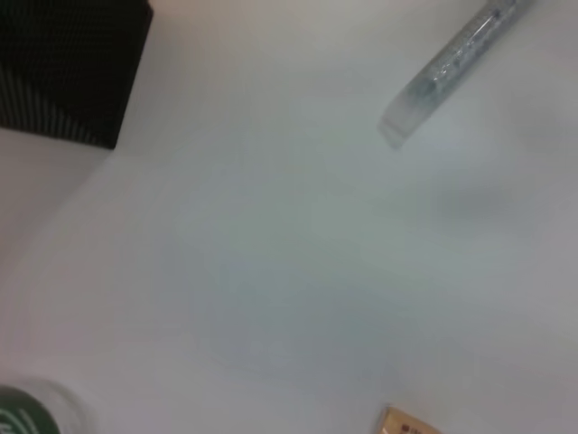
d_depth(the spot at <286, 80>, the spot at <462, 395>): 33 millimeters.
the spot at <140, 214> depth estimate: 244 millimeters.
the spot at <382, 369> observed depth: 221 millimeters.
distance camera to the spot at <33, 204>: 250 millimeters.
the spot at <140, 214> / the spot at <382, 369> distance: 122 millimeters.
